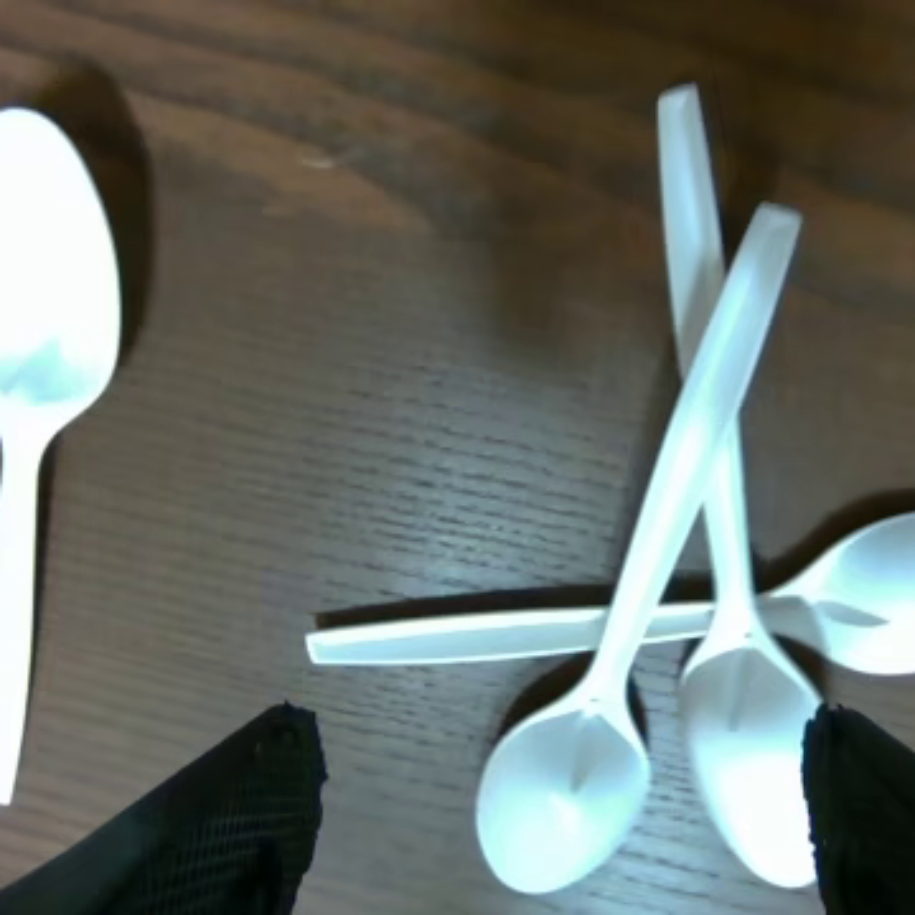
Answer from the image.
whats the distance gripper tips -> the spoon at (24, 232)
Around 0.138 m.

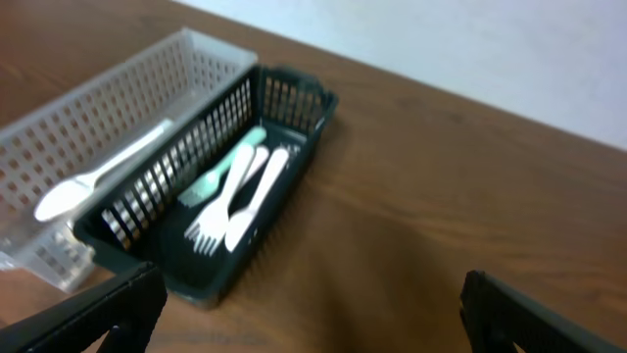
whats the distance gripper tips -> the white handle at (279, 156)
Around 0.330 m.

